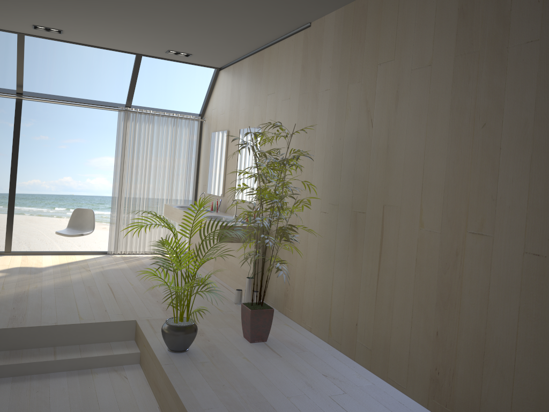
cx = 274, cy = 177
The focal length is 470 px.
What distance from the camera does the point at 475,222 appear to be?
260 cm

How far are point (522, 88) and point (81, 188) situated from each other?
15.8m

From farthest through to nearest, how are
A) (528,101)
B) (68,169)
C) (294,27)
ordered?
(68,169) > (294,27) > (528,101)

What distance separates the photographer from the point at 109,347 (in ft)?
12.5

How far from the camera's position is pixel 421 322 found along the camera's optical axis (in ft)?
9.56

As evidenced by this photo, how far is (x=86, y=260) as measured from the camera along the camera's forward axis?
20.5ft

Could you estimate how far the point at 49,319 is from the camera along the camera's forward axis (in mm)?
3872

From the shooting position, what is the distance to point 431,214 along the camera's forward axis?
2897mm

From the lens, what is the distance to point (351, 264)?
142 inches

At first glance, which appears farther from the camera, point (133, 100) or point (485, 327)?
point (133, 100)

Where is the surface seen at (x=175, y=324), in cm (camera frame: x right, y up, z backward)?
(-70, -104, -336)

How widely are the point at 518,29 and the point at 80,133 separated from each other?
618 inches

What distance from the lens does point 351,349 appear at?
139 inches

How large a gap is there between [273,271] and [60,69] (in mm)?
13781

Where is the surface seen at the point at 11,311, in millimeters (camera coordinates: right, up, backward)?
(-2215, -1127, -3997)

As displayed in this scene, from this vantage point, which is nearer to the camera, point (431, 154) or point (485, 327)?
point (485, 327)

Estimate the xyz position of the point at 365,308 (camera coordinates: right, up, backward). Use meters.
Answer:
(0.65, -0.94, -3.42)

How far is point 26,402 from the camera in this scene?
3057 millimetres

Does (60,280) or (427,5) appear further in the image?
(60,280)

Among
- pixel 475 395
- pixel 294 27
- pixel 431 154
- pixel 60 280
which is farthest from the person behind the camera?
pixel 60 280

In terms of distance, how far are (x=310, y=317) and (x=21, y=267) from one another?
360cm

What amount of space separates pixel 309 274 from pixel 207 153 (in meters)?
3.33

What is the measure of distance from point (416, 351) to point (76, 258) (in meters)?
4.91
